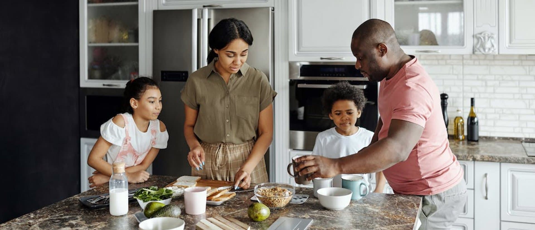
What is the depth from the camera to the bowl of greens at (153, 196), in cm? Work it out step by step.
Opposite edges: (134, 198), (173, 191)
Physical size across the line of sight ≈ 14.8 cm
Apparent size = sqrt((173 - 134)^2 + (198 - 191)^2) = 40 px
Focal length ≈ 520 px
Depth = focal length * physical size / apparent size = 520 * 14.8 / 40 = 192.4 cm
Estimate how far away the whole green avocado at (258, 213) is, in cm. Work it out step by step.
Opposite edges: (247, 212), (270, 212)
Physical size across the line of sight ≈ 7.7 cm
Apparent size = 270 - 247 = 23 px
Depth = focal length * physical size / apparent size = 520 * 7.7 / 23 = 174.1 cm
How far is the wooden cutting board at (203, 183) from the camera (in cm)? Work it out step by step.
Opposite edges: (171, 182), (232, 184)
Physical size across the line of sight ≈ 26.7 cm
Apparent size = sqrt((232 - 171)^2 + (184 - 182)^2) = 61 px
Depth = focal length * physical size / apparent size = 520 * 26.7 / 61 = 227.6 cm
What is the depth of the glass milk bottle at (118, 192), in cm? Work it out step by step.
Opposite edges: (118, 162), (118, 216)
Physical size across the line of sight ≈ 18.9 cm
Apparent size = 216 - 162 = 54 px
Depth = focal length * physical size / apparent size = 520 * 18.9 / 54 = 182.0 cm
